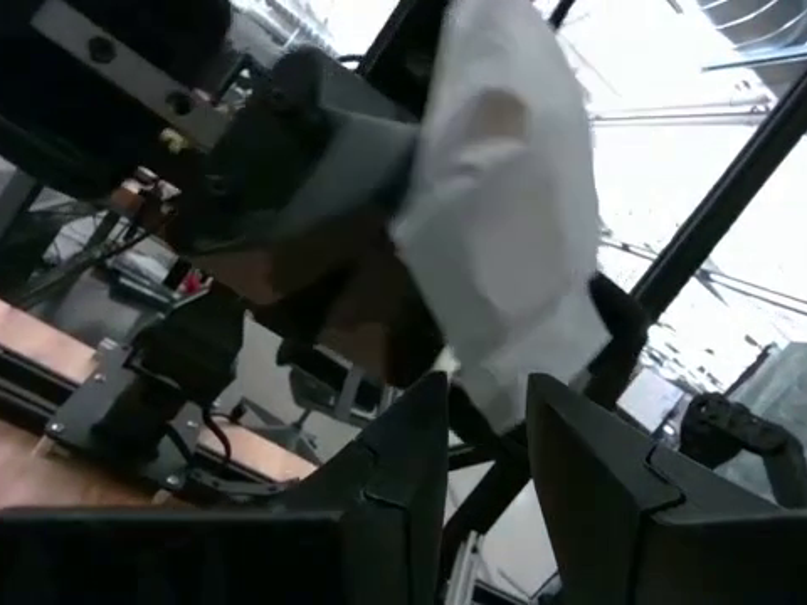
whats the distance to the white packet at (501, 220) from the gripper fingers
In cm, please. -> Roughly 5 centimetres.
